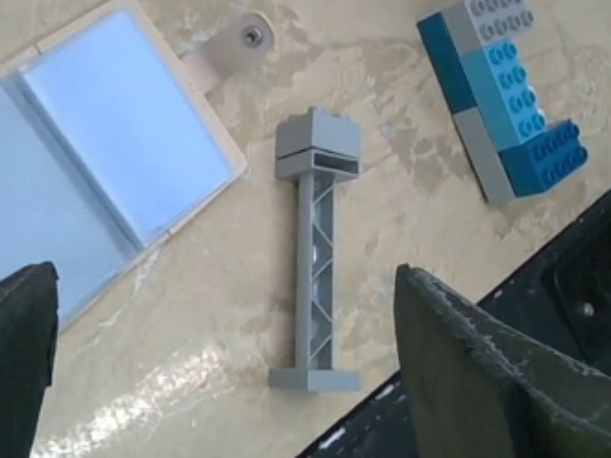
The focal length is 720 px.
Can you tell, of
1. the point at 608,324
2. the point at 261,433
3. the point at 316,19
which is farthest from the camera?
the point at 608,324

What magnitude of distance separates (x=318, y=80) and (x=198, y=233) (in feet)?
0.39

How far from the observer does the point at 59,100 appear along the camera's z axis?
0.973 ft

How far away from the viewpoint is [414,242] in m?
0.43

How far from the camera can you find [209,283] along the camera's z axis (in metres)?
0.34

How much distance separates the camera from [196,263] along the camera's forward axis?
1.121 feet

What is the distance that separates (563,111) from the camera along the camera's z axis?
55.1cm

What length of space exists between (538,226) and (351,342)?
0.625ft

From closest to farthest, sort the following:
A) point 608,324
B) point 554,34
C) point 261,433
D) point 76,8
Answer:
point 76,8, point 261,433, point 608,324, point 554,34

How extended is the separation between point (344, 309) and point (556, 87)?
10.86 inches

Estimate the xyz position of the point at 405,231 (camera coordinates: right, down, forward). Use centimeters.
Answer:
(5.8, 0.1, 43.1)

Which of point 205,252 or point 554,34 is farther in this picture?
point 554,34

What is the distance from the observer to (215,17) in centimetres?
36.3

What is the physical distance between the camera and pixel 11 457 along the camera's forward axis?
0.12m

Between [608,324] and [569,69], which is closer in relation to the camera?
[608,324]

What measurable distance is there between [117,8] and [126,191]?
8.9cm

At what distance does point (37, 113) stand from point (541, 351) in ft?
0.81

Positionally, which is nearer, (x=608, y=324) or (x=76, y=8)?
(x=76, y=8)

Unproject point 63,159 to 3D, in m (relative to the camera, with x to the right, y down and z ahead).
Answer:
(-0.102, -0.029, 0.295)

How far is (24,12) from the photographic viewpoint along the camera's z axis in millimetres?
302

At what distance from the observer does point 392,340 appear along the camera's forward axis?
0.41 meters

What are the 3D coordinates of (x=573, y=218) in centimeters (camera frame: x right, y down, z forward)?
(19.5, -0.9, 54.0)

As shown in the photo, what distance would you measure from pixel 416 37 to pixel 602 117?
0.696ft
